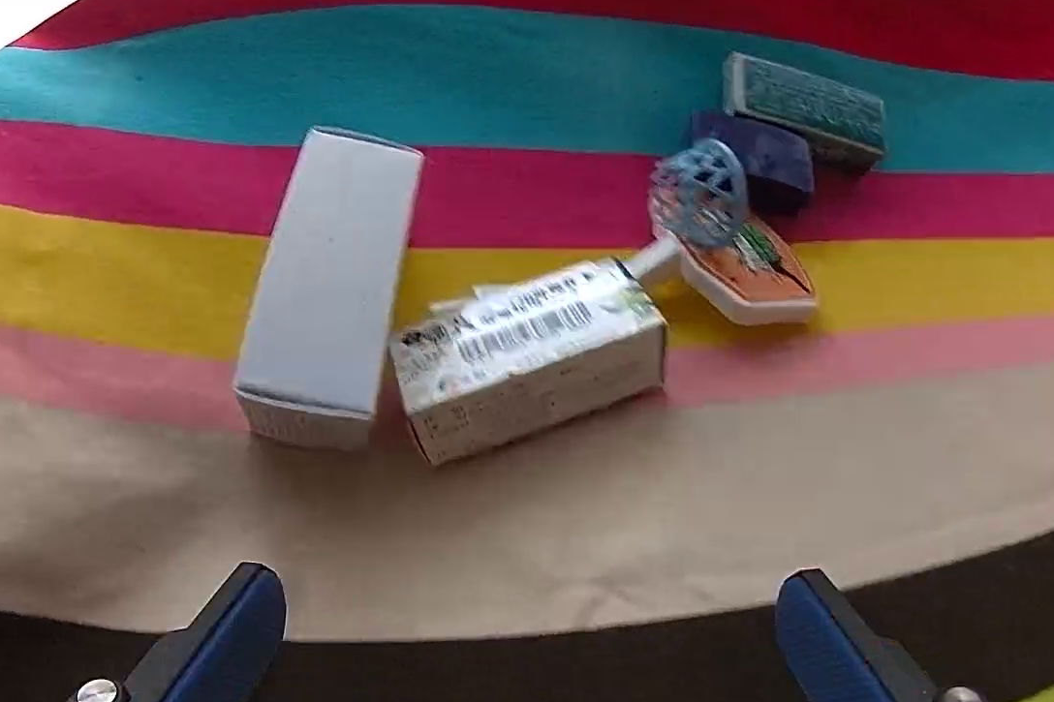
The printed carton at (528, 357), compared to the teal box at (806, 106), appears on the left side in the image.
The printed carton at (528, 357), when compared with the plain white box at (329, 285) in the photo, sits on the right.
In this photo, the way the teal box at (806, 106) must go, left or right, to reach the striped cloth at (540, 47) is left.
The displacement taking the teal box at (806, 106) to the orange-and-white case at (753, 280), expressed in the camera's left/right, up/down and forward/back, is 3.9 centimetres to the left, 7.7 centimetres down and 2.1 centimetres back.
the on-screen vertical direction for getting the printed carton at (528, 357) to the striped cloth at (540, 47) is up
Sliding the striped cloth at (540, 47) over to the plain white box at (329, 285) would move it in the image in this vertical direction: down.
